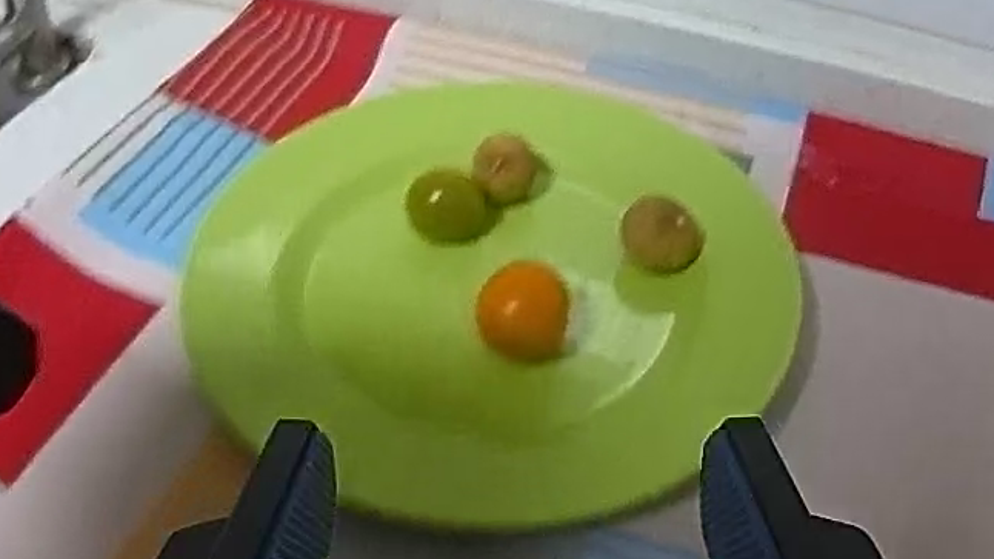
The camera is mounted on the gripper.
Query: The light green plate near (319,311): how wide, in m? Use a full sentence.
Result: The light green plate near (319,311) has a width of 0.212 metres.
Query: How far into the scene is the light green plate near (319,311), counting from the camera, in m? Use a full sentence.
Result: The light green plate near (319,311) is at a depth of 0.328 metres.
